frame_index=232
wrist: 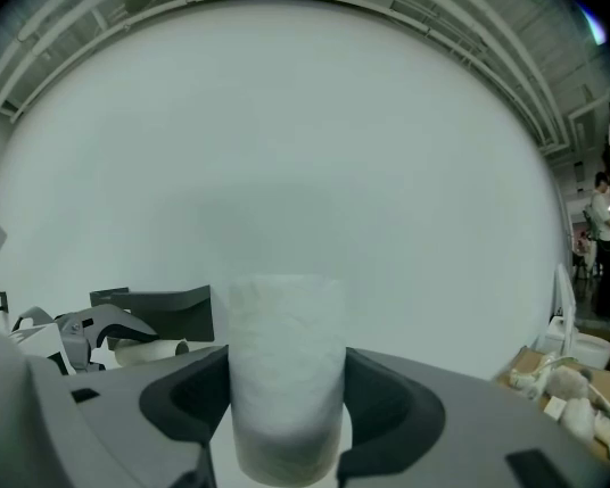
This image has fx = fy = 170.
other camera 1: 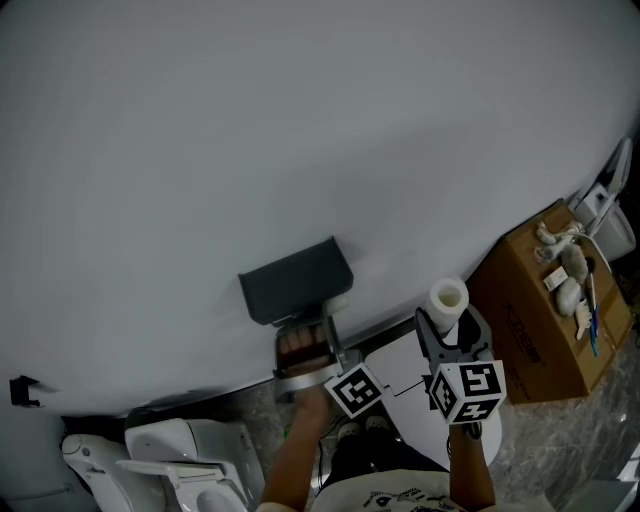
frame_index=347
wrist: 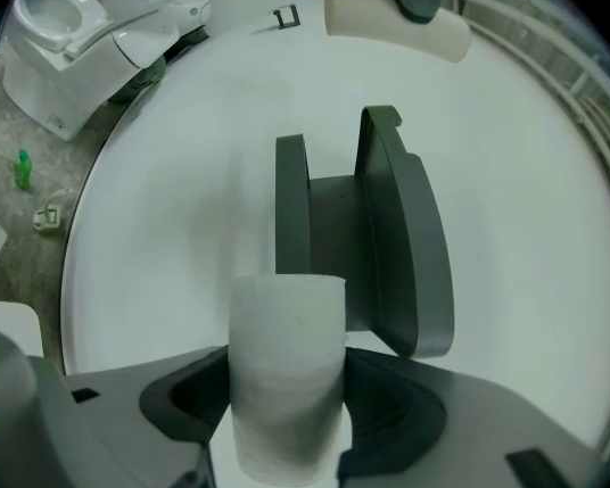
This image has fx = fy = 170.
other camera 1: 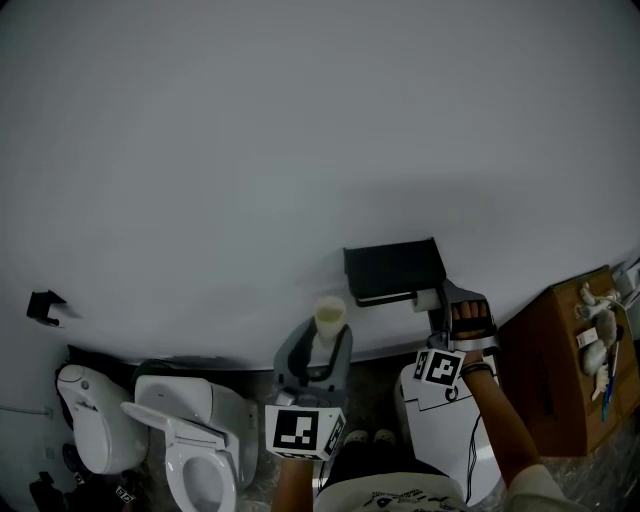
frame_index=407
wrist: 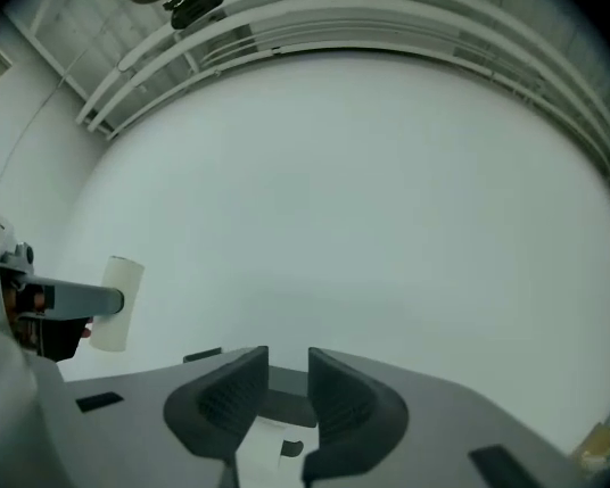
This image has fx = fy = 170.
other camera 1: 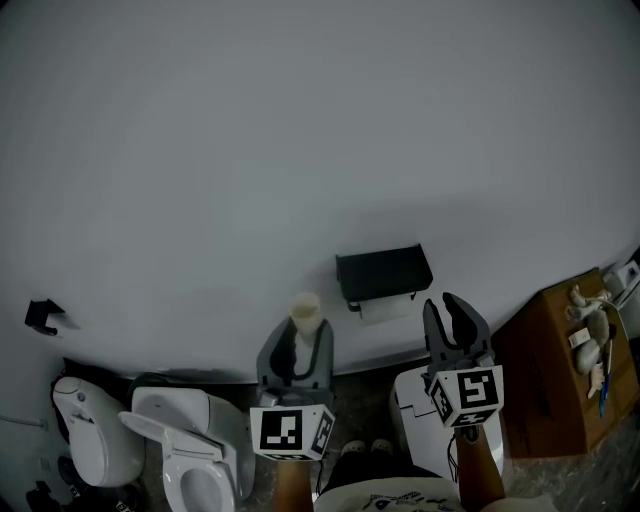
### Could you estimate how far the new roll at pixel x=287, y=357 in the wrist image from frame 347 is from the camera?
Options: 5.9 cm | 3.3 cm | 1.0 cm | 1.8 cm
5.9 cm

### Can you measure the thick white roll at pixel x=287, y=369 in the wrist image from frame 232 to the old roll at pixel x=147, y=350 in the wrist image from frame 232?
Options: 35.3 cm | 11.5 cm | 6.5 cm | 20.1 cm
20.1 cm

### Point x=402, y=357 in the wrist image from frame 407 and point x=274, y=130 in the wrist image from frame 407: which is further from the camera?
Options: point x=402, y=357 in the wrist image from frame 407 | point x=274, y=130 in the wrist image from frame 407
point x=274, y=130 in the wrist image from frame 407

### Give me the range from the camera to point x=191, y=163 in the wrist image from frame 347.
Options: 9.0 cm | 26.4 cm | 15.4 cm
26.4 cm

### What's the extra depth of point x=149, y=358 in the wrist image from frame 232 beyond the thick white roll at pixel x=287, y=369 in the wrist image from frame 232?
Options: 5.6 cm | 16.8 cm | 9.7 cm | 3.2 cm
5.6 cm

